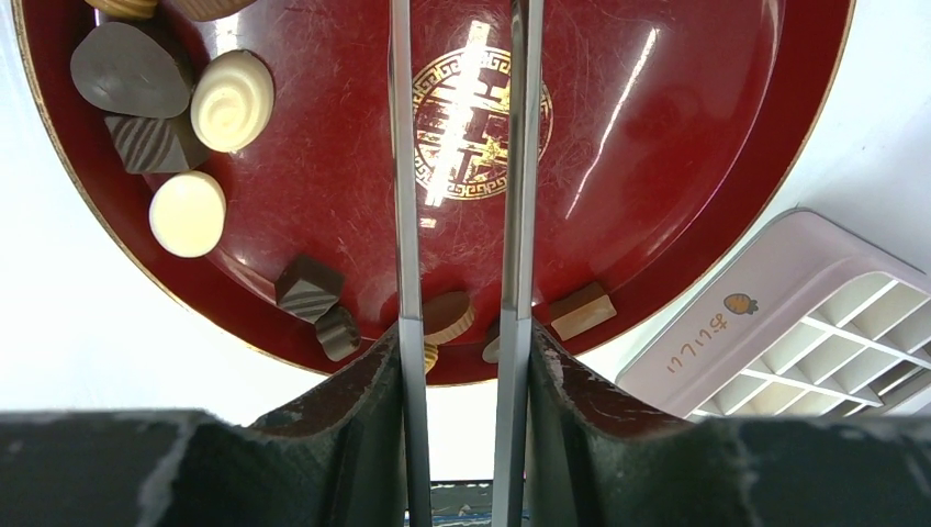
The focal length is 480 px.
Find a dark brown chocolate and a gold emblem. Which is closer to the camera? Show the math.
Dark brown chocolate: at (159, 147), depth ≈ 17.3 cm
Gold emblem: at (463, 81), depth ≈ 19.4 cm
Compare the depths: 17.3 < 19.4
Closer to the camera: dark brown chocolate
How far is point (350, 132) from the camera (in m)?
0.199
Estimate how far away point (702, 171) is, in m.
0.245
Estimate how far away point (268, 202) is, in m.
0.213
